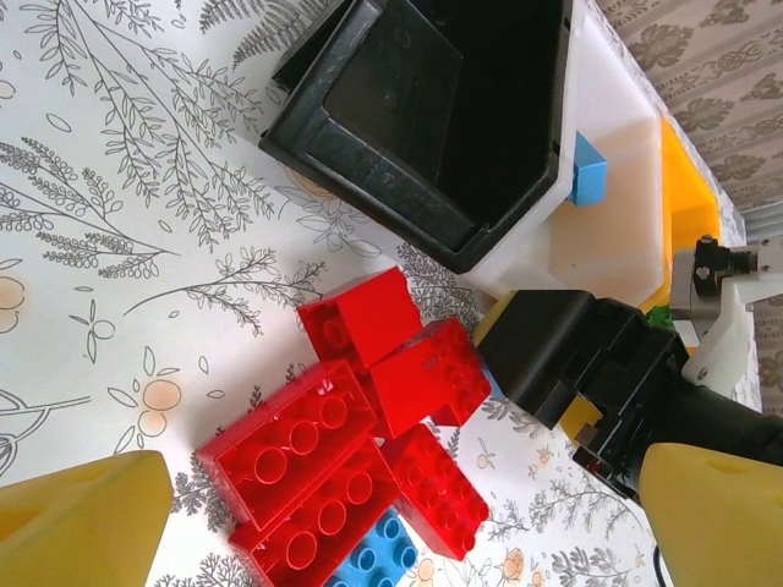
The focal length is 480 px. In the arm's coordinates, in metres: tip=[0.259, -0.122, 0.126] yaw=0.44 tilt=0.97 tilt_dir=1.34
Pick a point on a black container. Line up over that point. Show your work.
Black container: pixel (422, 113)
Going straight down, the gripper lands at: (218, 447)
Gap right in the picture ≈ 0.114 m
Gap up in the picture ≈ 0.187 m
Picture right, in the arm's axes = (cos(yaw), sin(yaw)) = (cos(0.44), sin(0.44)) = (0.905, 0.426)
Picture up, in the arm's axes = (-sin(yaw), cos(yaw)) = (-0.426, 0.905)
Move = gap right × picture right + gap up × picture up = 0.114 × (0.905, 0.426) + 0.187 × (-0.426, 0.905) = (0.024, 0.218) m
Goal = tip + move = (0.259, -0.122) + (0.024, 0.218) = (0.283, 0.096) m
Distance to move = √(0.024² + 0.218²) = 0.219 m
Already lined up (within 0.02 m)? 0.219 ≥ 0.02, so no
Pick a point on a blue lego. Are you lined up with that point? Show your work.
Blue lego: pixel (591, 170)
Going straight down, the gripper lands at: (218, 447)
Gap right in the picture ≈ 0.227 m
Gap up in the picture ≈ 0.170 m
Picture right, in the arm's axes = (cos(yaw), sin(yaw)) = (cos(0.44), sin(0.44)) = (0.905, 0.426)
Picture up, in the arm's axes = (-sin(yaw), cos(yaw)) = (-0.426, 0.905)
Move = gap right × picture right + gap up × picture up = 0.227 × (0.905, 0.426) + 0.170 × (-0.426, 0.905) = (0.133, 0.251) m
Goal = tip + move = (0.259, -0.122) + (0.133, 0.251) = (0.392, 0.129) m
Distance to move = √(0.133² + 0.251²) = 0.284 m
Lined up (within 0.02 m)? 0.284 ≥ 0.02, so no
